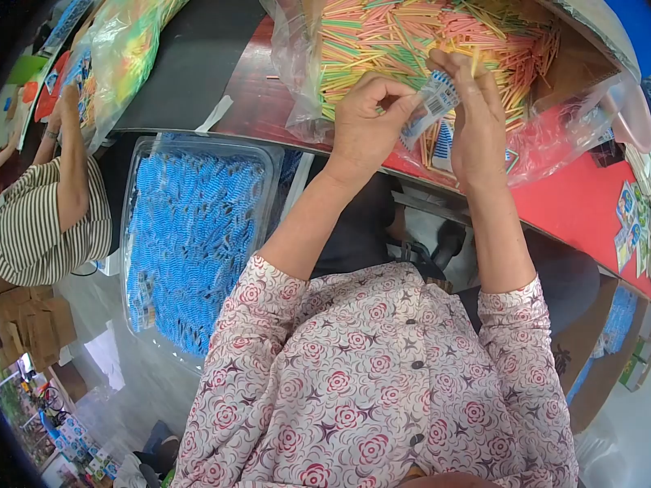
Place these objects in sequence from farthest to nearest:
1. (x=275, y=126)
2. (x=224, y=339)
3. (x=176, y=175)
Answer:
(x=176, y=175), (x=275, y=126), (x=224, y=339)

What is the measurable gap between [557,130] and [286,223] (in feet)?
1.39

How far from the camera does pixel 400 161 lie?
1.036 ft

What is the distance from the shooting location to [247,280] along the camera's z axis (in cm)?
27.8

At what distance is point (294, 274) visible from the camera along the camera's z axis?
0.28 m

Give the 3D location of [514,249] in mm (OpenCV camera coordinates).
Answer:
(196, 5, 209)

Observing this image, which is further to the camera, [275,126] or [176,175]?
[176,175]

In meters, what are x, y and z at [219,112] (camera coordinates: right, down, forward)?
(-0.177, -0.211, 0.339)

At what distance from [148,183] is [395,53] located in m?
0.49

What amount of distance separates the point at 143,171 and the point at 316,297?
42.8 cm

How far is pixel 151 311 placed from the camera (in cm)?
45.1

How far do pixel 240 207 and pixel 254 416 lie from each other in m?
0.31

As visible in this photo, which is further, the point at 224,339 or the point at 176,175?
the point at 176,175

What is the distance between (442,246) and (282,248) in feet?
2.65

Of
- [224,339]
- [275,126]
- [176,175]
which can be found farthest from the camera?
[176,175]

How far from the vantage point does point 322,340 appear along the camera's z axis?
26.2 cm

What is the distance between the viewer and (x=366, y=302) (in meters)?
0.32

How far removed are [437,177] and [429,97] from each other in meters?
0.13

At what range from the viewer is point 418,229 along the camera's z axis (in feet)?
3.12

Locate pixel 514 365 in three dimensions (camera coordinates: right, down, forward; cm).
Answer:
(20.3, 13.5, 19.3)

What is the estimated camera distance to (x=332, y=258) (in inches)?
17.31

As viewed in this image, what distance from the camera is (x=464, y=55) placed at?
160mm
